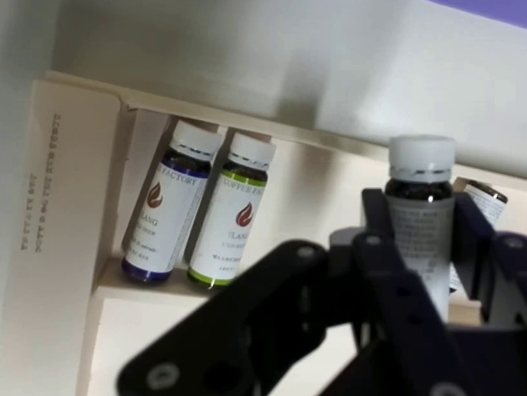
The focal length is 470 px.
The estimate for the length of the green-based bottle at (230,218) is 7.5 cm.
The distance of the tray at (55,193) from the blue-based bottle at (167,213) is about 4.7 cm.
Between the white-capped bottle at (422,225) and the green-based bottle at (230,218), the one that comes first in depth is the white-capped bottle.
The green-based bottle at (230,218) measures 2.2 cm across.
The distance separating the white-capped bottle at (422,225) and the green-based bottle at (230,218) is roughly 10.7 cm.
